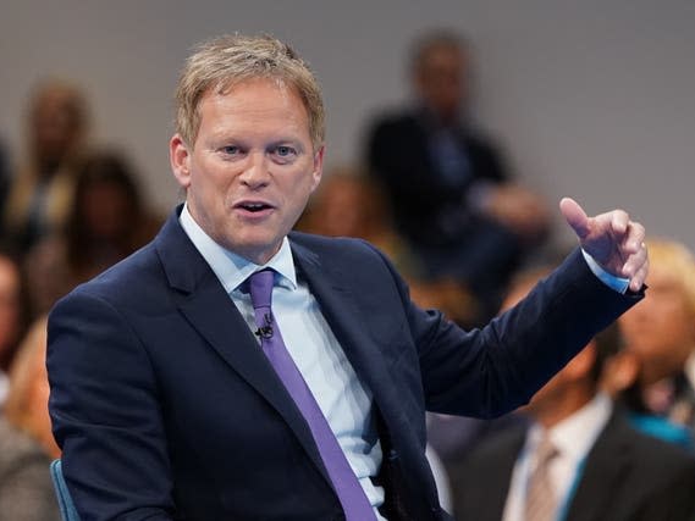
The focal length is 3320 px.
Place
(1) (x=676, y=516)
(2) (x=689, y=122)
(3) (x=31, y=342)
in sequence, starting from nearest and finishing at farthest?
(1) (x=676, y=516)
(3) (x=31, y=342)
(2) (x=689, y=122)

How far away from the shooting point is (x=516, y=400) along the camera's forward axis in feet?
18.2

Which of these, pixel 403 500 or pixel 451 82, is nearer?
pixel 403 500

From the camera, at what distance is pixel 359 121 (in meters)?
16.2

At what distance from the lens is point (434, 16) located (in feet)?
52.1

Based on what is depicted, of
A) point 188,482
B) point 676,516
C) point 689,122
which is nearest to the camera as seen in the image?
point 188,482

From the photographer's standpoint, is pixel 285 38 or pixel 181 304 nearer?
pixel 181 304

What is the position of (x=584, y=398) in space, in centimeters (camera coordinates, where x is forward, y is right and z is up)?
(882, 63, -37)

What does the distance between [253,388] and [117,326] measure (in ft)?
0.72

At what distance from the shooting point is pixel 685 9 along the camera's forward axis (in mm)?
14767

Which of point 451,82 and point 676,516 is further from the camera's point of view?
point 451,82

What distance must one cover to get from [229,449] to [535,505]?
3.99m

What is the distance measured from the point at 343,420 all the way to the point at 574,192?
402 inches

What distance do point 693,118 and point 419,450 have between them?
385 inches

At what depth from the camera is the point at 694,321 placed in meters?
10.8

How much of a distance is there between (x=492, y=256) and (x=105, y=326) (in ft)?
31.9

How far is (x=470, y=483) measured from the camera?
889 centimetres

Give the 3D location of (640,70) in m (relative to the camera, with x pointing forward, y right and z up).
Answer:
(14.92, 1.32, 0.86)

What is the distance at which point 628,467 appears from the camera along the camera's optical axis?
847 cm

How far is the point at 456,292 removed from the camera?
12334 millimetres

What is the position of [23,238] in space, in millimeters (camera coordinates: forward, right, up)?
(15452, -1506, 102)

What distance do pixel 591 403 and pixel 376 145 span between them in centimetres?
638

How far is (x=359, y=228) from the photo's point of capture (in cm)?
1430
